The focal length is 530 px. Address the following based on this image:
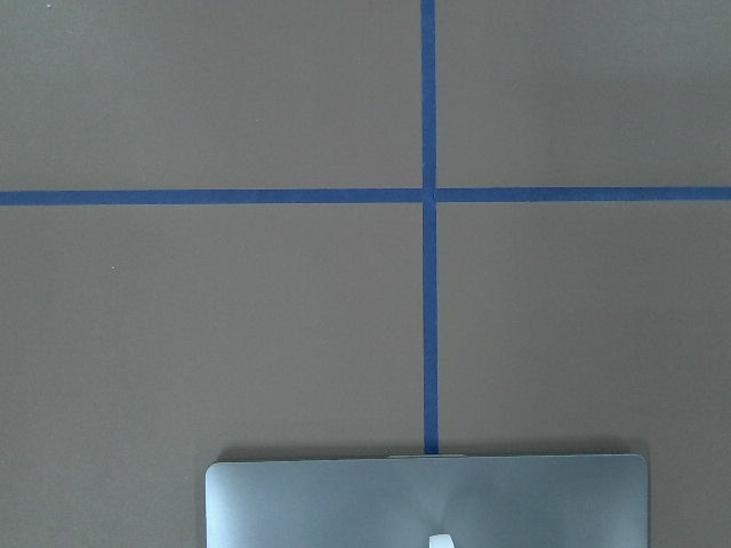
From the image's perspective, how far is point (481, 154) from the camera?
0.378 metres

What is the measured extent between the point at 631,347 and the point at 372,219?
0.680 feet

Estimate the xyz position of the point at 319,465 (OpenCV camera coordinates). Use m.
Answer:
(-0.033, 0.133, 0.373)

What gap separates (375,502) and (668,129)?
1.109 feet

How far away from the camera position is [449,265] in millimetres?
379

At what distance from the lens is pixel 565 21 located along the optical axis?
0.376 meters

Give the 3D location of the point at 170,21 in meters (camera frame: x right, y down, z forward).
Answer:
(-0.138, -0.181, 0.374)

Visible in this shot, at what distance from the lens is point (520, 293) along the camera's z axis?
1.246 feet

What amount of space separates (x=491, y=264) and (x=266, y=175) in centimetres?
17.3

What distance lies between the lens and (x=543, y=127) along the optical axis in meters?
0.378

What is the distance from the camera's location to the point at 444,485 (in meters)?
0.372

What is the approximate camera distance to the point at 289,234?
1.239 feet

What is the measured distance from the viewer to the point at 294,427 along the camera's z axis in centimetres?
38.0

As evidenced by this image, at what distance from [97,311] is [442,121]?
280 mm

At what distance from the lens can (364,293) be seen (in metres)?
0.379

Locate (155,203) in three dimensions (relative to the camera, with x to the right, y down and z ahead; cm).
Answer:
(-14.9, -5.2, 37.7)

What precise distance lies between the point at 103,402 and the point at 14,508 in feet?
0.334

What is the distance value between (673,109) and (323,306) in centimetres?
28.7
